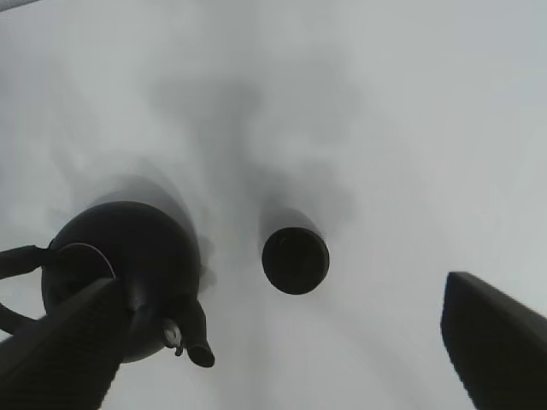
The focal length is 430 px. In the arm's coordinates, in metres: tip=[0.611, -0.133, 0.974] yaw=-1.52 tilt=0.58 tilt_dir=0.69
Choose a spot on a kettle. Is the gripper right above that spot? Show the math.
Kettle: at (125, 273)
Where the gripper would land: (372, 256)
Error right in the picture ~ -0.158 m
Error up in the picture ~ -0.012 m
Picture right, in the arm's axes = (cos(yaw), sin(yaw)) = (cos(-1.52), sin(-1.52)) = (0.051, -0.999)
Picture up, in the arm's axes = (-sin(yaw), cos(yaw)) = (0.999, 0.051)
Move = error right * picture right + error up * picture up = -0.158 * (0.051, -0.999) + (-0.012) * (0.999, 0.051) = (-0.020, 0.157) m
Target = tip + move = (0.611, -0.133) + (-0.020, 0.157) = (0.591, 0.024) m
Length of the move = sqrt((-0.020)**2 + 0.157**2) = 0.158 m
Lined up (within 0.02 m)? 0.158 >= 0.02, so no
